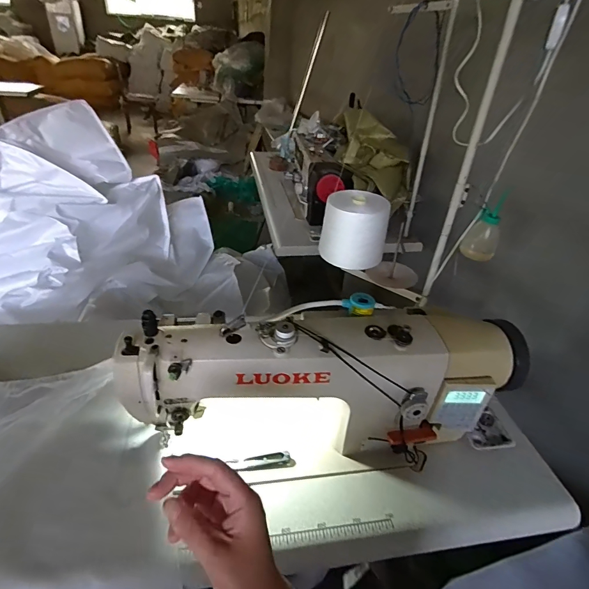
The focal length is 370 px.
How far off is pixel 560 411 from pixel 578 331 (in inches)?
6.06

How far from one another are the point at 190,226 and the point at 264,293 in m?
0.46

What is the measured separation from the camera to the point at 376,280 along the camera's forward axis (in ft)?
3.30

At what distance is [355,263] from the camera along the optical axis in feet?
3.03

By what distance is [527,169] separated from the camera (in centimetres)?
114.1

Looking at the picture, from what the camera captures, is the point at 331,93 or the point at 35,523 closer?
the point at 35,523

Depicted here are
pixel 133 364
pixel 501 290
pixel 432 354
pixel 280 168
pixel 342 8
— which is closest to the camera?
pixel 133 364

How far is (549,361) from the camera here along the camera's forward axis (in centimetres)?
72.3

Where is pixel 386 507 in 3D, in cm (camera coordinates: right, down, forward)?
(14.2, 32.7, 56.3)

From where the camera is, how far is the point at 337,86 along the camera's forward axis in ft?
7.94

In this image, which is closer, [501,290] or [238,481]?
[238,481]

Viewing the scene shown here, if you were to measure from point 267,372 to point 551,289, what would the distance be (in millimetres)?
752

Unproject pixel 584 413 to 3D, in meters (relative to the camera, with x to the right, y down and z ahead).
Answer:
(0.455, 0.186, 0.577)

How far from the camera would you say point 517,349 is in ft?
1.80

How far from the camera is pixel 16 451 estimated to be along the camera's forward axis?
549 millimetres

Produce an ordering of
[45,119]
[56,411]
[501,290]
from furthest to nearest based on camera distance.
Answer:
[45,119], [501,290], [56,411]

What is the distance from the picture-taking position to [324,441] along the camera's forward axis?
64.8 centimetres

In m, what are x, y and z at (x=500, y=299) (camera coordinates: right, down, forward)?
(0.586, 0.015, 1.044)

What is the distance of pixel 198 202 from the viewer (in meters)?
1.71

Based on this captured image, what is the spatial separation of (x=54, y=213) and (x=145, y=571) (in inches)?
42.13

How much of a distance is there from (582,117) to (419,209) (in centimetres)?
52.5

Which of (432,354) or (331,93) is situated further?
(331,93)

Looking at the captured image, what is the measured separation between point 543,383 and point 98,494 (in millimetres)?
814
